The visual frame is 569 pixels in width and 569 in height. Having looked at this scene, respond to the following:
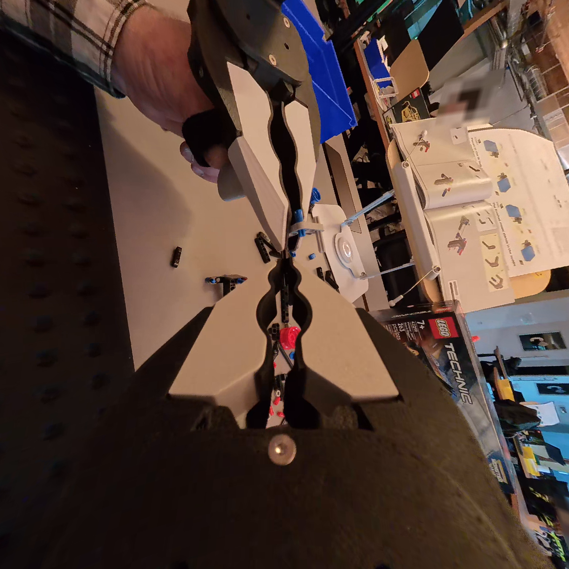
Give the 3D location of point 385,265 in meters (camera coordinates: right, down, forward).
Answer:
(0.647, -0.120, 1.527)

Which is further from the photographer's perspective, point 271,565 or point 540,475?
point 540,475

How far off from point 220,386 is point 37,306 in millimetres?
164

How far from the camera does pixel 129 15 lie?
0.156 metres

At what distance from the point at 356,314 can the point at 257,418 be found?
234 millimetres

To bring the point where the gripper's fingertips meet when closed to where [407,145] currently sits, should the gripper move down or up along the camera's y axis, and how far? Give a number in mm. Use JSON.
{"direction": "up", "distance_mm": 239}

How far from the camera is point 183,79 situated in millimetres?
156

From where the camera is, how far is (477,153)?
1.457ft

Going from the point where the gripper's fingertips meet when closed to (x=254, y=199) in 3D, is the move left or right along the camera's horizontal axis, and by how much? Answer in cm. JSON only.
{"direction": "left", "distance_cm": 1.8}

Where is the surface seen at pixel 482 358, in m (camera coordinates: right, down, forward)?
(3.726, 1.389, 4.503)

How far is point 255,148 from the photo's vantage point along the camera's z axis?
0.430 feet

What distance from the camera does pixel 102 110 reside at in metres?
0.230

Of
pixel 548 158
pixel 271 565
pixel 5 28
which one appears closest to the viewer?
pixel 271 565

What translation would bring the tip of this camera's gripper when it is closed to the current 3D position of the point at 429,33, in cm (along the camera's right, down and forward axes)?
(93.7, -160.7, 138.8)

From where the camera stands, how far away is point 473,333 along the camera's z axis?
4713 mm

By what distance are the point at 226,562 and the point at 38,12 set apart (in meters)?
0.285

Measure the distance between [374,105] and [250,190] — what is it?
82.90 inches

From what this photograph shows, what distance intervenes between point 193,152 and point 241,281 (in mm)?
139

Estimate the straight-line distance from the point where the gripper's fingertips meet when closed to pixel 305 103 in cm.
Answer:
11.4

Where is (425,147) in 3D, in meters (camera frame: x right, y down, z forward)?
(0.257, -0.251, 0.436)

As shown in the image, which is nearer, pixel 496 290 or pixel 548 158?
pixel 496 290

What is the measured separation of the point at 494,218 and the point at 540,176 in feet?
0.579

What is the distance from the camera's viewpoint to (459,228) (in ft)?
1.328

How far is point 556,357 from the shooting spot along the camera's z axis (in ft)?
14.648

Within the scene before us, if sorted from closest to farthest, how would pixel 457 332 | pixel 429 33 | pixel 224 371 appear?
1. pixel 224 371
2. pixel 457 332
3. pixel 429 33

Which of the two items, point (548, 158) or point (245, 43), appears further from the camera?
point (548, 158)

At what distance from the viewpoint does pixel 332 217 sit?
557mm
